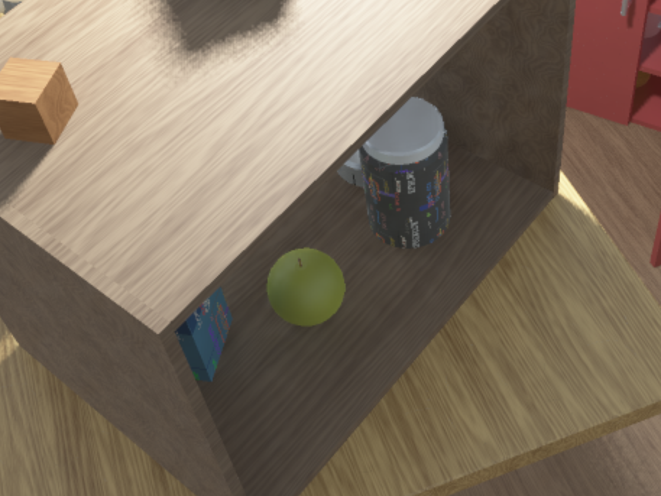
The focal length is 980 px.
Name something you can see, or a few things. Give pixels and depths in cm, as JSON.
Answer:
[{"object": "block", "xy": [32, 100], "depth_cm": 61.8}, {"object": "jar", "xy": [408, 177], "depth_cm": 85.6}]

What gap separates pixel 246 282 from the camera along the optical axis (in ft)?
3.09

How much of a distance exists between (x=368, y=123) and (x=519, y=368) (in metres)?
0.33

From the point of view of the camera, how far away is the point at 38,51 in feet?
2.33

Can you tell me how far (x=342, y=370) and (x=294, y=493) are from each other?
0.390 ft

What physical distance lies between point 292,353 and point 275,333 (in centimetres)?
2.8

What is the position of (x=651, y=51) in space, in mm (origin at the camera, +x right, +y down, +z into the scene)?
(618, -380, 1903)

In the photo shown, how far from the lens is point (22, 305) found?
77.8cm

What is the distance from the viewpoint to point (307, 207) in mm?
991

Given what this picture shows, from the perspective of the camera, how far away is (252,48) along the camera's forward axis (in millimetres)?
683

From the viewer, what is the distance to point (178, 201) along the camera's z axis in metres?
0.60

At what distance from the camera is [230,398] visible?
0.87 m

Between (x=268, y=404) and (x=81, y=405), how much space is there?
176 millimetres

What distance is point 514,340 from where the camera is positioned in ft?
2.90

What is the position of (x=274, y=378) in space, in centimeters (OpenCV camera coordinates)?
(-5.0, 11.6, 87.5)
